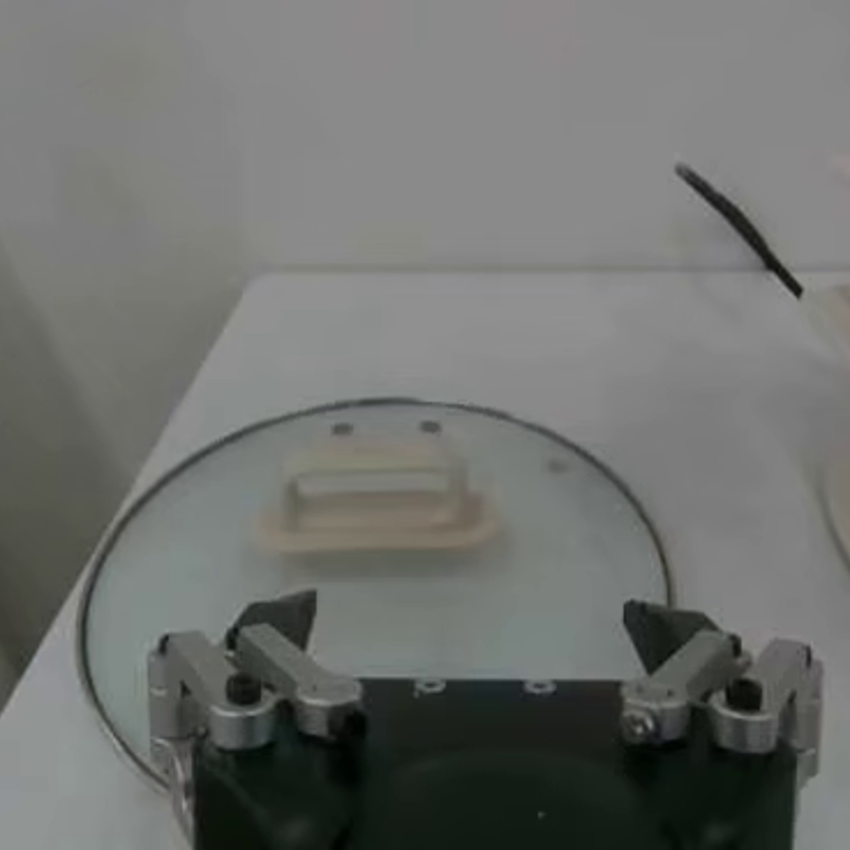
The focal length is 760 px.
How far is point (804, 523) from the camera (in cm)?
40.4
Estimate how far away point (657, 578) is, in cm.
36.8
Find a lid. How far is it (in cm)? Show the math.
Pixel: (470, 541)
Endpoints: (80, 625), (638, 508)
Size in pixels = √((638 - 80)² + (625 - 508)²) = 570 px
Actual size ≈ 28.4 cm
Depth = focal length · actual size / size in pixels = 760 · 28.4 / 570 = 37.9 cm
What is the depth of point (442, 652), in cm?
33.6
